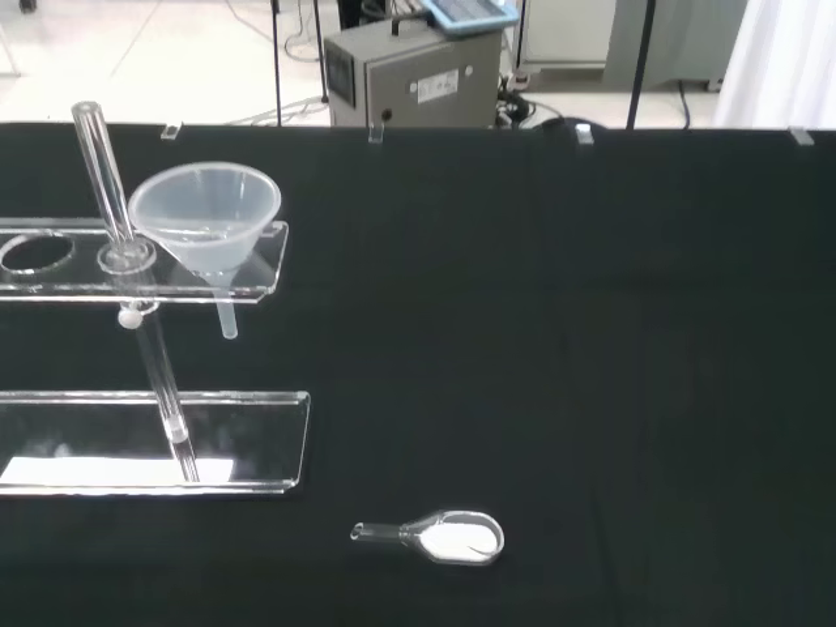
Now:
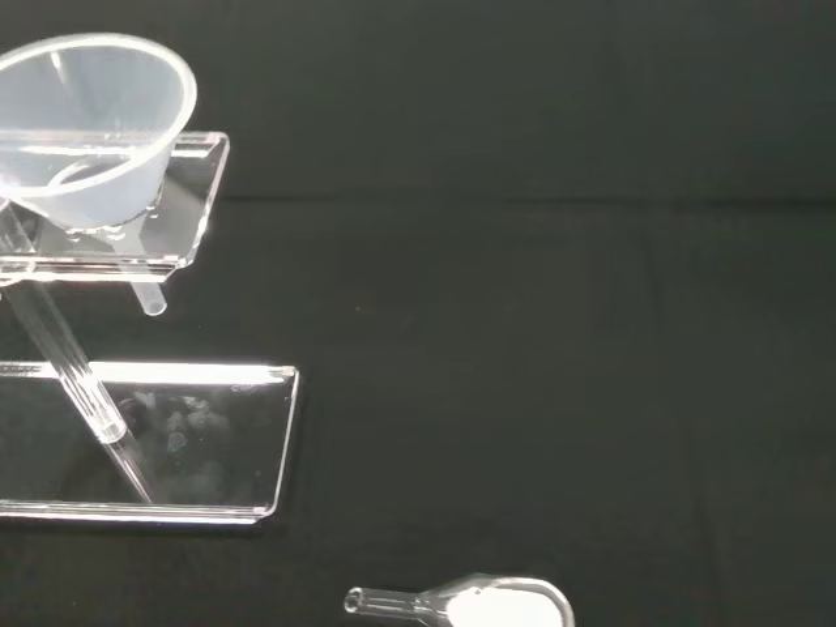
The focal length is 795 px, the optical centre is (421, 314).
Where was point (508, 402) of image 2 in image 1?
[459, 414]
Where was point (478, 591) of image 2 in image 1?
[441, 522]
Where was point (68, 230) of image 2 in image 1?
[193, 272]
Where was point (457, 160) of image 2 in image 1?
[418, 256]
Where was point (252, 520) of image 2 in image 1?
[282, 490]
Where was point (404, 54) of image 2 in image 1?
[376, 184]
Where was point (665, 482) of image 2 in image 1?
[565, 460]
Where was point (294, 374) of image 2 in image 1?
[307, 397]
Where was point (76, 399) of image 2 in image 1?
[162, 405]
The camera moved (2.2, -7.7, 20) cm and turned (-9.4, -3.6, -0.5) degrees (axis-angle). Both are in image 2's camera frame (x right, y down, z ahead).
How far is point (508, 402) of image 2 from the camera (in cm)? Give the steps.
Match in image 1: (459, 414)
Lens distortion: small
Corrected for the turn = (459, 414) rotated by (9.4, 3.6, 0.5) degrees = (509, 284)
Parallax in y = 284 - 402 = -118 px
Pixels from centre = 284 - 314 = -30 px
Depth = (focal length * move down - pixels from centre * move ahead) / parallax = (795 * (-7.7) - (-30) * 20) / (-118) = (-6121.5 - (-600)) / (-118) = -5521.5 / (-118) = 46.8 cm
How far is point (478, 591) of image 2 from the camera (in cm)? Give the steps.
Match in image 1: (441, 522)
Lens distortion: small
Corrected for the turn = (441, 522) rotated by (9.4, 3.6, 0.5) degrees = (489, 388)
Parallax in y = 388 - 591 = -203 px
Pixels from centre = 388 - 314 = 74 px
Depth = (focal length * move down - pixels from centre * move ahead) / parallax = (795 * (-7.7) - 74 * 20) / (-203) = (-6121.5 - 1480) / (-203) = -7601.5 / (-203) = 37.4 cm
